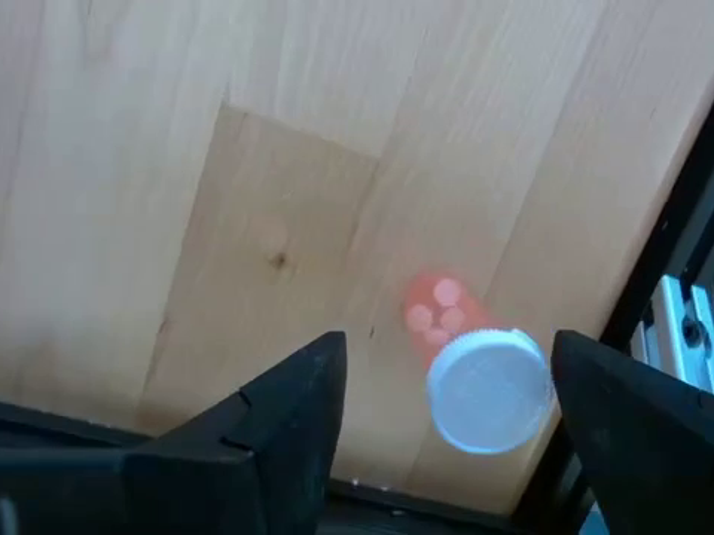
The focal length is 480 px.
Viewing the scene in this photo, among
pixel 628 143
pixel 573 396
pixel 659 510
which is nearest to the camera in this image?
pixel 659 510

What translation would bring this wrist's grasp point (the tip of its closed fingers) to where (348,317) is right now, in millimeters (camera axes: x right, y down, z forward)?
(-22, -4, 46)

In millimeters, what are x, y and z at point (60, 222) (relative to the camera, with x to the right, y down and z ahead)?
(-80, -12, 137)

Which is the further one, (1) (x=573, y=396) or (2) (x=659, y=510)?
(1) (x=573, y=396)

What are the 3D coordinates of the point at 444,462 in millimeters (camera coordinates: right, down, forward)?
(32, 71, 171)

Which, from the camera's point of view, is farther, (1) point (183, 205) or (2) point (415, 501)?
(2) point (415, 501)

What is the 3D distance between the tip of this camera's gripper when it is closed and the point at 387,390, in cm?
5.9

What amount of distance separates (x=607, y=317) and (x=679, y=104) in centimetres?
7.6

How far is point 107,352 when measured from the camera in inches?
5.78

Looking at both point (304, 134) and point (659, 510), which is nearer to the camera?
point (659, 510)

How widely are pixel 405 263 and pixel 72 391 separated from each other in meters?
0.106

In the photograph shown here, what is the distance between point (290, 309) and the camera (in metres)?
0.151

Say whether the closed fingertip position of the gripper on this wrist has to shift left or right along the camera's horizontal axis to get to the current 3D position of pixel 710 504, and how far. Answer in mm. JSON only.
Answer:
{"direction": "right", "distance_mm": 21}

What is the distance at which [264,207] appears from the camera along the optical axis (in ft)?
0.469

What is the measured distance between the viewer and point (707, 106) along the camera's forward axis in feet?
0.496

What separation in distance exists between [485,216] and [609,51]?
0.211 feet

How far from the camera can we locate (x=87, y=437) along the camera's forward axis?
147 mm

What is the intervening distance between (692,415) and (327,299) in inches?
4.19

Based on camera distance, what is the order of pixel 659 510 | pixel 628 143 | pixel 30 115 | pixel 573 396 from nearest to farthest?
pixel 659 510 < pixel 573 396 < pixel 30 115 < pixel 628 143

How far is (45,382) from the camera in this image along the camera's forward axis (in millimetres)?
147

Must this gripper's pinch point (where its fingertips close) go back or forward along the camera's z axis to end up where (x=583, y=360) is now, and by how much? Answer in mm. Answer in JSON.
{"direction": "back", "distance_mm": 25}

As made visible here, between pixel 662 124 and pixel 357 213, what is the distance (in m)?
0.106

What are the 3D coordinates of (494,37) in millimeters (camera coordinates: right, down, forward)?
(41, -68, 139)

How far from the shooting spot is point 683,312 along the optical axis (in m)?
0.148

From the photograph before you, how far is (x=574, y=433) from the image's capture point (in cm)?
8.4

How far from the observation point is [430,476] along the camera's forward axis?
17.2cm
